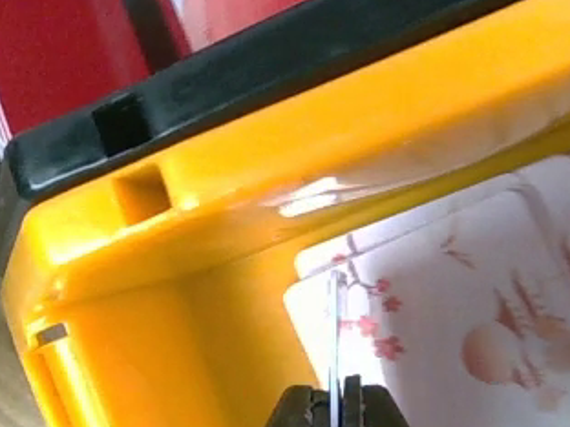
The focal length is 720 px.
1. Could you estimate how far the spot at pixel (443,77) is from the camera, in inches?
3.4 inches.
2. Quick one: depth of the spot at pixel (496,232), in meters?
0.145 meters.
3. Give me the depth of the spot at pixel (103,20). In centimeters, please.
15.6 centimeters.
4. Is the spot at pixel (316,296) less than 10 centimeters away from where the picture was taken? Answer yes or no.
No.
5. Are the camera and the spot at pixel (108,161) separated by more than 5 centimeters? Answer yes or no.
Yes.
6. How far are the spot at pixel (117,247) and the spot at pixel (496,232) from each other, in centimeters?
8.1 centimeters.
